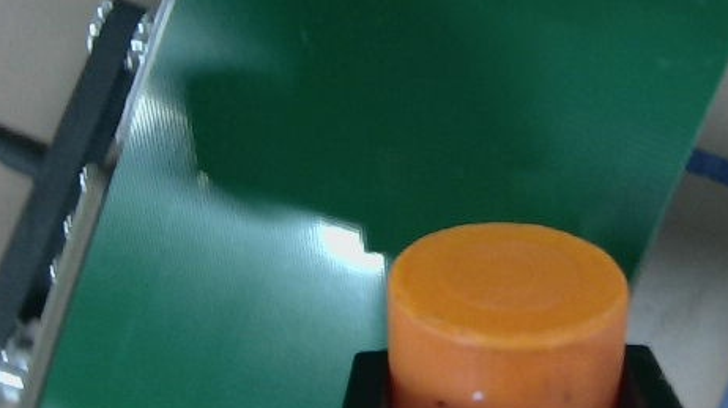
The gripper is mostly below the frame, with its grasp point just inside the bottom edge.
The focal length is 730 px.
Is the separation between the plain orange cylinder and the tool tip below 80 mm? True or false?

True.

